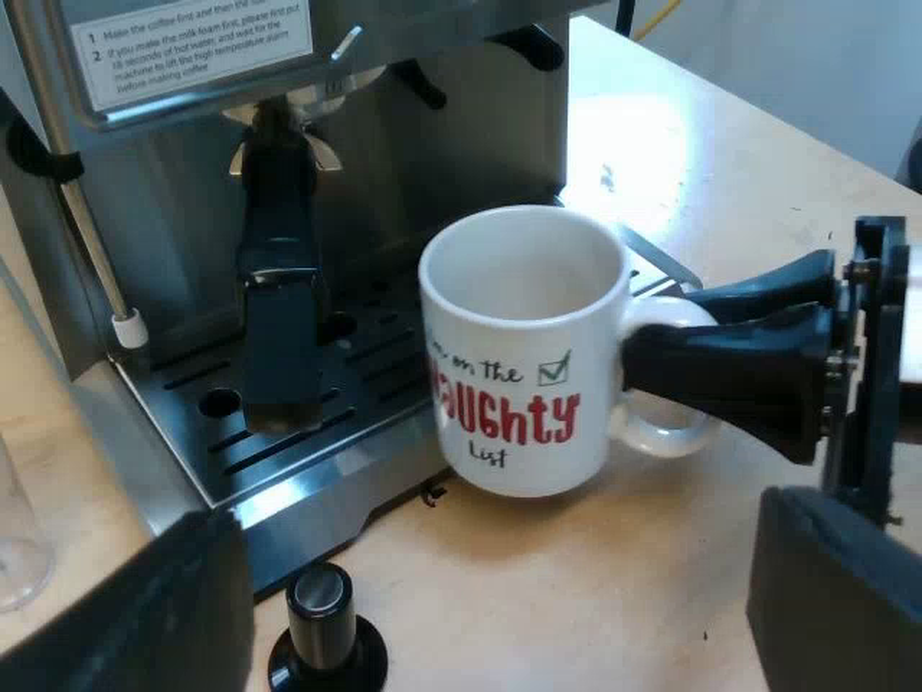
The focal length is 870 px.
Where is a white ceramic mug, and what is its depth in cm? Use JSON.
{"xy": [522, 361], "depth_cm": 30.9}
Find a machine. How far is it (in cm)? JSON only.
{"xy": [432, 144], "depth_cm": 46.7}
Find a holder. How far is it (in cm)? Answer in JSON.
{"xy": [278, 289], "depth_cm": 25.2}
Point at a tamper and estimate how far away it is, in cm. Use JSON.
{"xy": [323, 620], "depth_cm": 31.8}
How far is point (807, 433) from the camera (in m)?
0.290
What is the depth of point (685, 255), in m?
0.603
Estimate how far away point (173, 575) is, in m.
0.095
